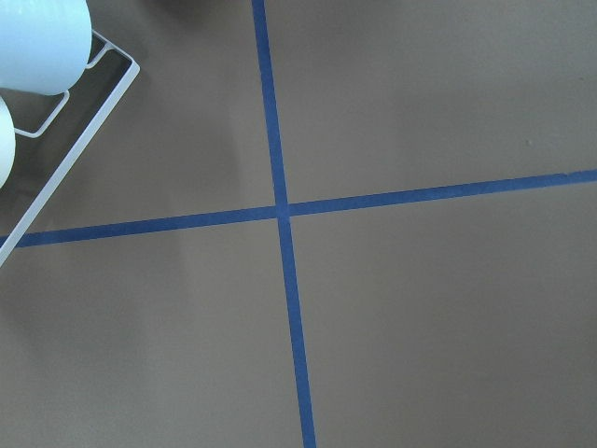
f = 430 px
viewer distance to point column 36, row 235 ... 13.2 inches
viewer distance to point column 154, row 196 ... 13.4 inches
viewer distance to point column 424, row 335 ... 13.7 inches
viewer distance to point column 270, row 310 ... 13.5 inches
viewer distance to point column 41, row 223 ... 13.3 inches
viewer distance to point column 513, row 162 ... 13.9 inches
